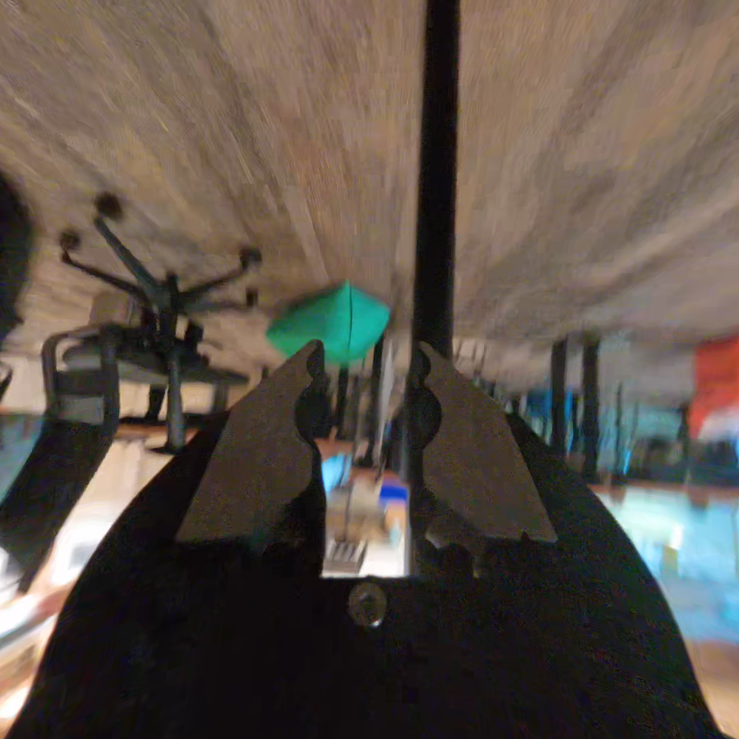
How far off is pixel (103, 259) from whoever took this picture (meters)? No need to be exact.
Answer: roughly 1.32m
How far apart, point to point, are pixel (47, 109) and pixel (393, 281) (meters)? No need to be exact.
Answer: roughly 0.99m
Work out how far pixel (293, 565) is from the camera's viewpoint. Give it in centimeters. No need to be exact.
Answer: roughly 6cm
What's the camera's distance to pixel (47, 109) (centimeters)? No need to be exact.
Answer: roughly 68cm
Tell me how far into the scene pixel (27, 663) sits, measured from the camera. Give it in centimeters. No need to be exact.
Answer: roughly 328cm
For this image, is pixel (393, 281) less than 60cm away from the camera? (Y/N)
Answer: N
